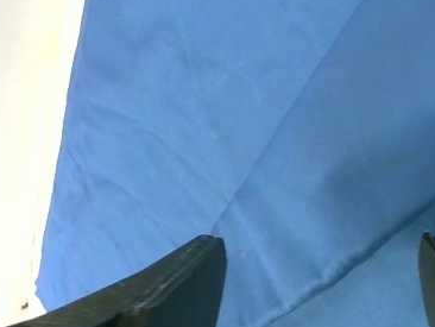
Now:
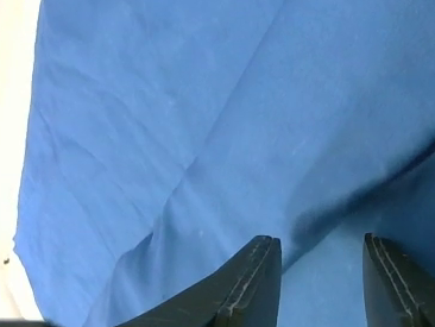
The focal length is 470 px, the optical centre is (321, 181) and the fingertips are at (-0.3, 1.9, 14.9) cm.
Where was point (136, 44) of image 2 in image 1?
[177, 83]
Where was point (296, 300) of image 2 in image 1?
[352, 315]
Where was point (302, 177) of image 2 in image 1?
[359, 196]
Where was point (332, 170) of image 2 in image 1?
[389, 185]
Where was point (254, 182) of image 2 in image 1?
[309, 201]
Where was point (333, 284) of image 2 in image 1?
[390, 297]
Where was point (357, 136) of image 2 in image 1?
[416, 153]
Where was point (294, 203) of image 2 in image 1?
[349, 219]
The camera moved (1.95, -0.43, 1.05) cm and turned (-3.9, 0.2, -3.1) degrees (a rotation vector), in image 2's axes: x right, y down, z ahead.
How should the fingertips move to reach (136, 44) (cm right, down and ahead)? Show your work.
Same point in image 1: (177, 83)
Lens distortion: small
Without the rotation = (177, 83) rotated by (3.9, -0.2, 3.1) degrees = (179, 41)
Parallax in x = 179 - 136 = 43 px
Pixels from centre = 179 - 321 = -142 px
Depth = (focal length × move right - pixels from centre × move ahead) / parallax = (470 × 1.95 - (-142) × 1.05) / 43 = (916.5 - (-149.1)) / 43 = 1065.6 / 43 = 24.8 cm
Right of the camera ≈ -9.9 cm
Down from the camera ≈ -7.3 cm
Offset = (right, down, depth) - fingertips = (-9.9, -7.3, 24.8) - (-0.3, 1.9, 14.9) = (-9.6, -9.2, 9.9) cm
Would closing now pinch that exact spot? no
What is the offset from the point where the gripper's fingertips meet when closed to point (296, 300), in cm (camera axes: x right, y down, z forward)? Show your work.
Same point in image 1: (352, 315)
Lens distortion: small
Without the rotation = (352, 315) rotated by (3.9, -0.2, 3.1) degrees = (344, 282)
Parallax in x = 344 - 296 = 48 px
Pixels from centre = 344 - 321 = 23 px
Depth = (focal length × move right - pixels from centre × move ahead) / parallax = (470 × 1.95 - 23 × 1.05) / 48 = (916.5 - 24.15) / 48 = 892.35 / 48 = 18.6 cm
Right of the camera = (x - centre x) × depth / focal length = (296 - 321) × 18.6 / 470 = -1.0 cm
Down from the camera = (y - centre y) × depth / focal length = (300 - 181) × 18.6 / 470 = 4.7 cm
Offset = (right, down, depth) - fingertips = (-1.0, 4.7, 18.6) - (-0.3, 1.9, 14.9) = (-0.7, 2.8, 3.7) cm
Would closing now pinch that exact spot? no
